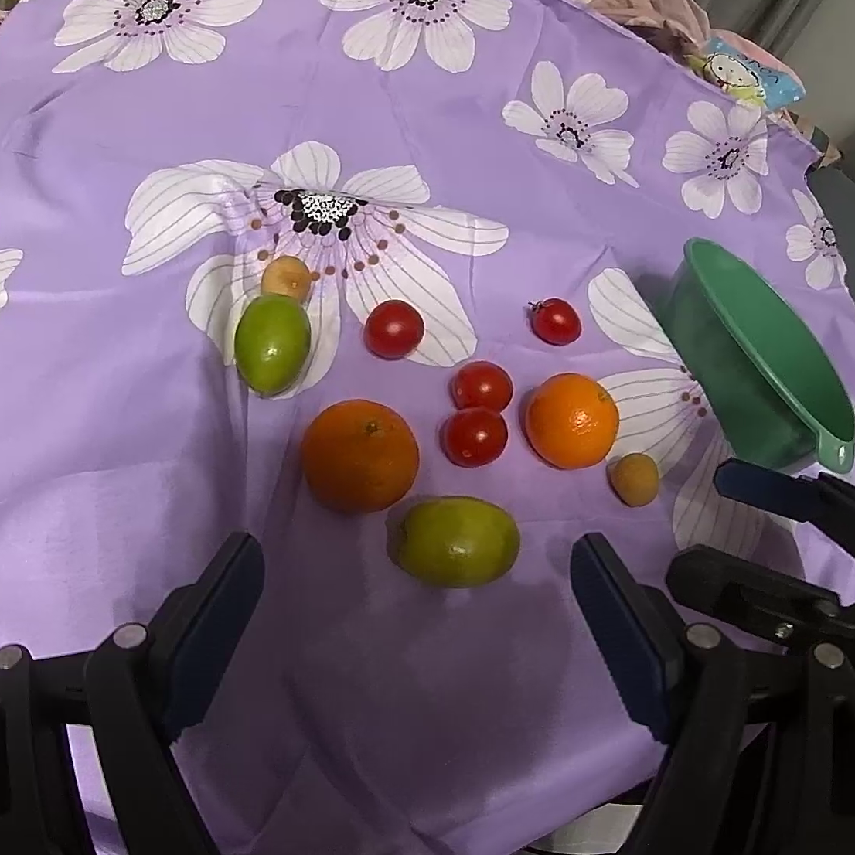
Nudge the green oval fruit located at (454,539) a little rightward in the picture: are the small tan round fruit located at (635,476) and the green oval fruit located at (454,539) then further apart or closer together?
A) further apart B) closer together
B)
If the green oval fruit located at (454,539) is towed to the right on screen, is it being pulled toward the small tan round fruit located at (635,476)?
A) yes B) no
A)
